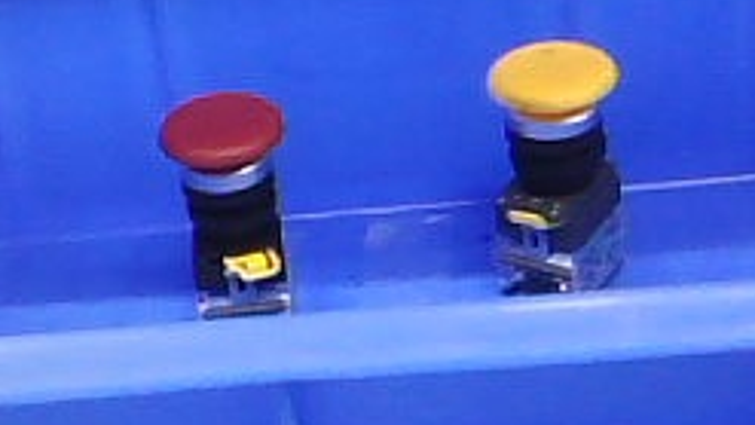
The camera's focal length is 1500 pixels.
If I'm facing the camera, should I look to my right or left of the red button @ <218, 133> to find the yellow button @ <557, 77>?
Left.
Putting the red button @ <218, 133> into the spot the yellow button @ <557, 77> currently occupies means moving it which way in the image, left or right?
Right.
